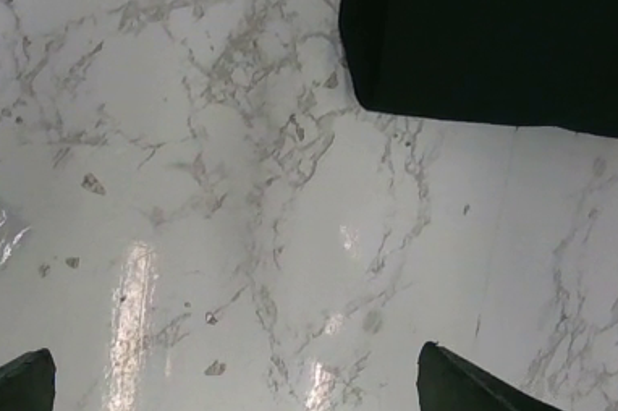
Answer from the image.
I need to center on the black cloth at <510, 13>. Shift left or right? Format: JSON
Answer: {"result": "right"}
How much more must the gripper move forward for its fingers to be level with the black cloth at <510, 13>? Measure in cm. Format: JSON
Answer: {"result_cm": 21.1}
